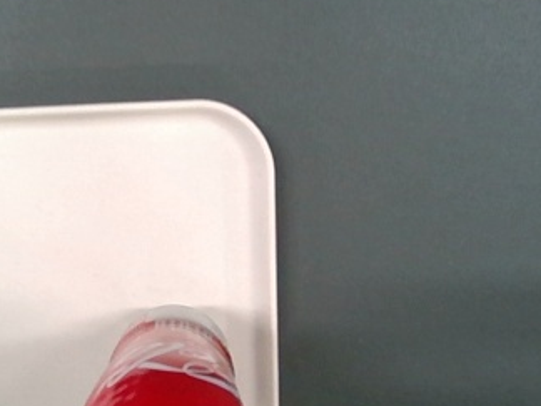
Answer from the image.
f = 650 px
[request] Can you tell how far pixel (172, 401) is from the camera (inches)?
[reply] Roughly 6.4 inches
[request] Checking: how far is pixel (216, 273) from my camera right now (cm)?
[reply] Roughly 31.5 centimeters
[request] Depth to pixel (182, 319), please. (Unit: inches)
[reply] Roughly 10.7 inches
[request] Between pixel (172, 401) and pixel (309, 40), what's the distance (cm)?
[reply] Roughly 20.3 centimeters
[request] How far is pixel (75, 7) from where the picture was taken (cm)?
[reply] Roughly 30.2 centimeters
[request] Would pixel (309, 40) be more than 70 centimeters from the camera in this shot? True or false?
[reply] False
